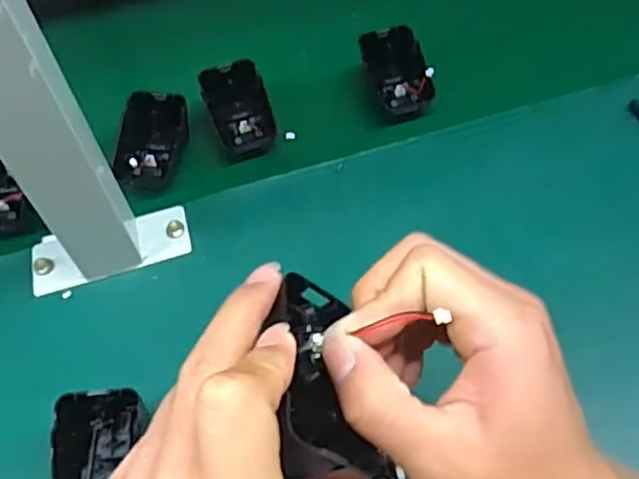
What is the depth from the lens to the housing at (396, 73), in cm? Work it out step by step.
Edges: (389, 28), (410, 119)
Actual span across the line of sight ≈ 7.4 cm
Span in pixels = √((410 − 389)² + (119 − 28)²) = 93 px
Focal length ≈ 660 px
Distance from the camera = focal length × actual span / span in pixels = 660 × 7.4 / 93 = 52.5 cm
